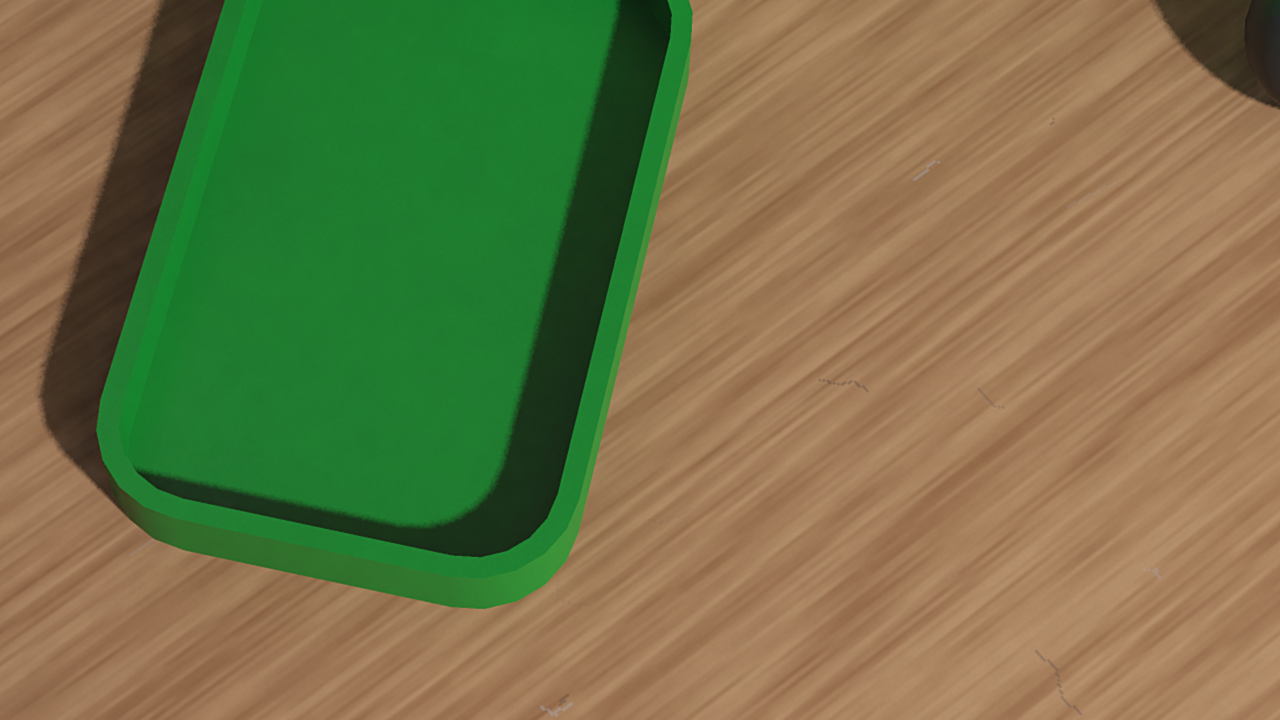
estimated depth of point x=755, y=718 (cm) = 75.2
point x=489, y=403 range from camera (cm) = 77.9
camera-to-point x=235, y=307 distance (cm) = 78.7
